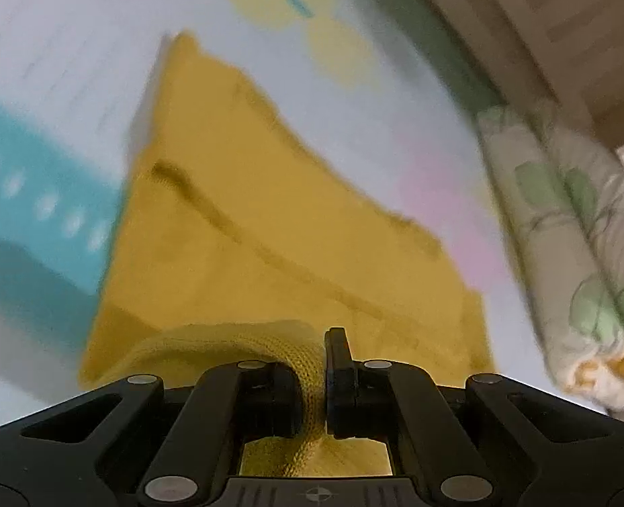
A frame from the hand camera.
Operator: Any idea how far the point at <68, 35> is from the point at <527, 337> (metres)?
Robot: 0.678
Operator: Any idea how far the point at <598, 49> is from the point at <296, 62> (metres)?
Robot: 0.967
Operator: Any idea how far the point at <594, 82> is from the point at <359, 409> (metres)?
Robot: 1.294
